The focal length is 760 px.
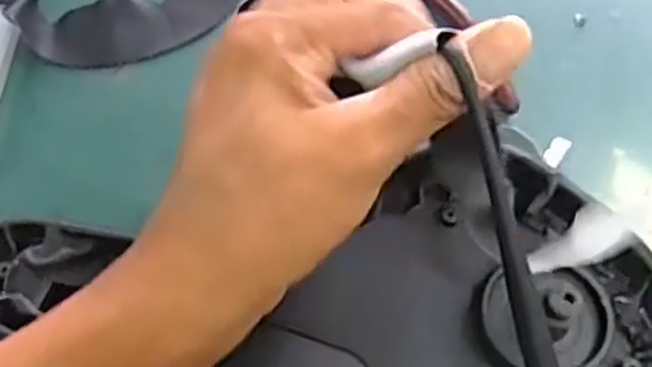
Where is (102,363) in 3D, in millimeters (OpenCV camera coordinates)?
(-58, 47, 192)

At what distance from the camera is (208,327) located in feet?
0.648

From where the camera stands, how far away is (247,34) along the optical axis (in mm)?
202

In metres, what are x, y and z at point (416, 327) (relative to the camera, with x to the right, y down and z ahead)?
(0.028, 0.047, 0.257)

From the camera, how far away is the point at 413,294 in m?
0.259

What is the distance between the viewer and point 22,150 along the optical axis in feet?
1.101

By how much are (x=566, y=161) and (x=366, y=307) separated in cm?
13.3

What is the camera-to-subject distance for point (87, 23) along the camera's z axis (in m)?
0.360

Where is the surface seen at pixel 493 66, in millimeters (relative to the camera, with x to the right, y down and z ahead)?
(44, -32, 210)

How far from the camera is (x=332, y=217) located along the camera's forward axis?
0.196m

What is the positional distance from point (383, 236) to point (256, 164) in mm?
80

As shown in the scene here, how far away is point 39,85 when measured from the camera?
0.348 meters

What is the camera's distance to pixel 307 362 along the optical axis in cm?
25.1

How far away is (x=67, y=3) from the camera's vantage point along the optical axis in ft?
1.213
